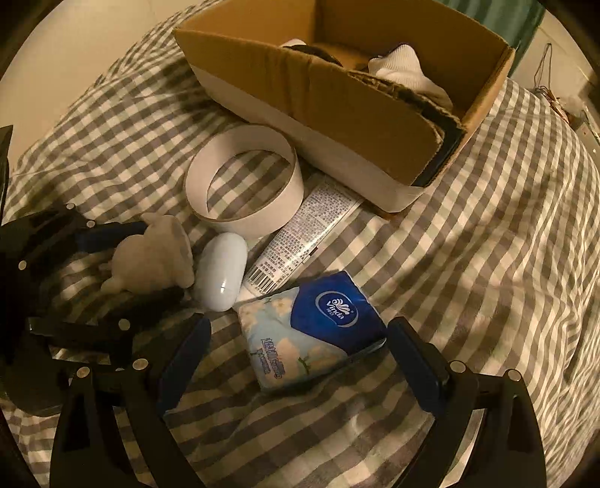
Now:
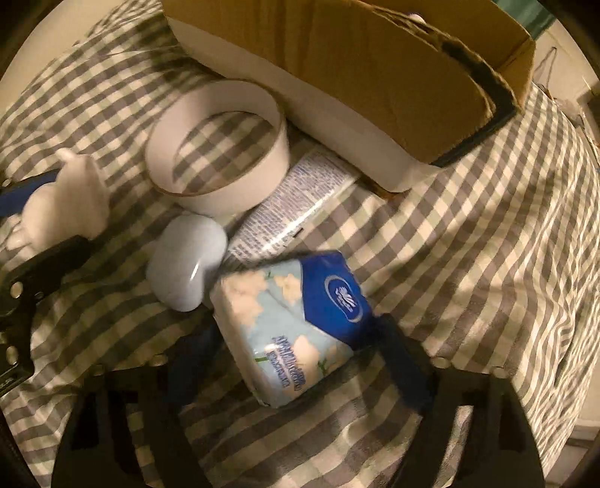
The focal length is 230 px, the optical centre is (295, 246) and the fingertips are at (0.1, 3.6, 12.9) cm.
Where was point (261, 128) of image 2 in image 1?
[279, 165]
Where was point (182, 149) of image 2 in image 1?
[213, 183]
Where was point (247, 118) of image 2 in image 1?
[267, 156]
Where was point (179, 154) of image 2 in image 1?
[211, 187]
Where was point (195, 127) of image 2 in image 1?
[223, 165]
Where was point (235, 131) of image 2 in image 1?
[257, 168]
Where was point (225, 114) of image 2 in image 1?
[248, 153]
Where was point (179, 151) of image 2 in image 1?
[211, 185]
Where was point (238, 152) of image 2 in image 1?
[261, 186]
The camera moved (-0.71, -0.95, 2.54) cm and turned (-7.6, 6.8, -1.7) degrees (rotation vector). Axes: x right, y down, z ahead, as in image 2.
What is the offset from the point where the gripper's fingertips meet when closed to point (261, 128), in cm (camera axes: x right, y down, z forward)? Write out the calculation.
In image 1: (279, 165)
Lens distortion: too large to triangulate
Depth by eye ≈ 13.6 cm
Right of the camera ≈ -2.2 cm
Down from the camera ≈ -7.7 cm
Offset = (right, down, depth) - fingertips = (-2.2, -7.7, 13.6) - (0.1, 3.6, 12.9) = (-2.3, -11.3, 0.7) cm
Is that point where the fingertips would close? no
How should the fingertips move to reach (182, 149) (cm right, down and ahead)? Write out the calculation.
In image 1: (213, 183)
Lens distortion: too large to triangulate
Depth by eye ≈ 13.5 cm
Right of the camera ≈ -7.8 cm
Down from the camera ≈ -6.7 cm
Offset = (right, down, depth) - fingertips = (-7.8, -6.7, 13.5) - (0.1, 3.6, 12.9) = (-7.9, -10.3, 0.6) cm
Is that point where the fingertips would close? no
